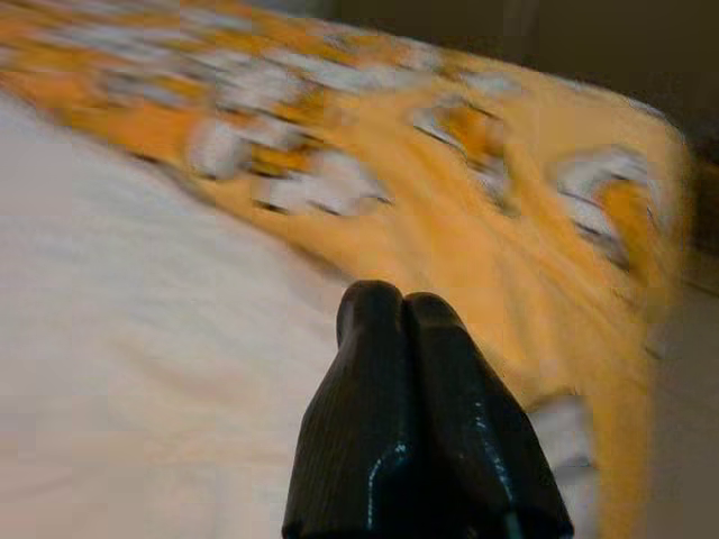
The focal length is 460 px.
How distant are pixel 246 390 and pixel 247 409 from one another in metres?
0.012

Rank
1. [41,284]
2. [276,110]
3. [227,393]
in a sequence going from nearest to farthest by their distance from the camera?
[227,393]
[41,284]
[276,110]

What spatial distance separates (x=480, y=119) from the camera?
1.921 ft

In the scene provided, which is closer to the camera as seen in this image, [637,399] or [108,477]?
[108,477]

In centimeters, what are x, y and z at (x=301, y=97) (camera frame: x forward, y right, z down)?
(60.5, -8.4, -22.9)

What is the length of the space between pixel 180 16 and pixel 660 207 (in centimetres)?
97.7

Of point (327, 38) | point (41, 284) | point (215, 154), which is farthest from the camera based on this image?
point (327, 38)

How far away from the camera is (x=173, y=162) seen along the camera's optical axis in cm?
43.2

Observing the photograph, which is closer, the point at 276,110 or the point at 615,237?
the point at 615,237

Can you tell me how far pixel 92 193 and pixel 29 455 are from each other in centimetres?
24.6

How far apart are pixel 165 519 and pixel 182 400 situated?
60 millimetres

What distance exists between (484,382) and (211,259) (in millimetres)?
298

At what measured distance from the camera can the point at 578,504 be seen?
10.36 inches

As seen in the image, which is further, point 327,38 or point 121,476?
point 327,38

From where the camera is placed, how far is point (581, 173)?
0.527m

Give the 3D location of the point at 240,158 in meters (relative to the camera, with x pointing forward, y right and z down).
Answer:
(0.439, -0.119, -0.107)

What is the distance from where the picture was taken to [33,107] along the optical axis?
510 millimetres

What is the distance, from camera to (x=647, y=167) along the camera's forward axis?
2.050 feet

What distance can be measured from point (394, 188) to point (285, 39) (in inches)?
25.22

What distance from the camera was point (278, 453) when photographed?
22.5cm

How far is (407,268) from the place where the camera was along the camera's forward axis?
0.321m

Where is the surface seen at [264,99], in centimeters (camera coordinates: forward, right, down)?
(57.8, -12.7, -21.6)

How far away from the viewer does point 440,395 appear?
0.065 meters
